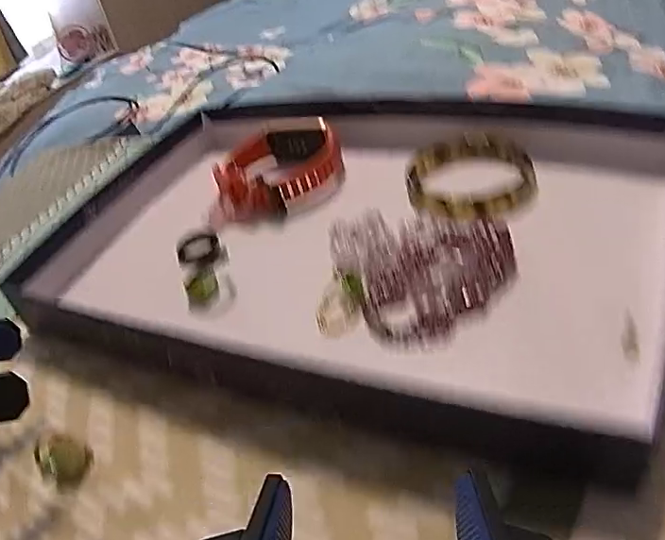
Work out how far the surface at column 568, row 335 is from the surface at column 391, row 143.
[1] 3.5 in [2] 1.9 in [3] 12.6 in [4] 6.7 in
4
Check whether the surface at column 568, row 335 lies at a greater depth than the surface at column 620, row 537.
[1] No [2] Yes
2
Which is more close to camera, the surface at column 35, row 193 or the surface at column 210, row 329?
[1] the surface at column 35, row 193 [2] the surface at column 210, row 329
2
Which of the surface at column 391, row 143 and the surface at column 392, row 289 is the camera farther from?
[1] the surface at column 391, row 143 [2] the surface at column 392, row 289
1
I want to know how far the surface at column 409, row 132 is from the camera.
[1] 12.4 in [2] 30.7 in [3] 48.5 in [4] 19.5 in
1
Tell me the distance between the surface at column 210, row 329 and the surface at column 35, row 193.
[1] 12.1 in [2] 20.8 in
1
How far apart are the surface at column 409, row 132 and the surface at column 392, row 289 in real space, point to point?
[1] 4.9 in [2] 3.3 in
1
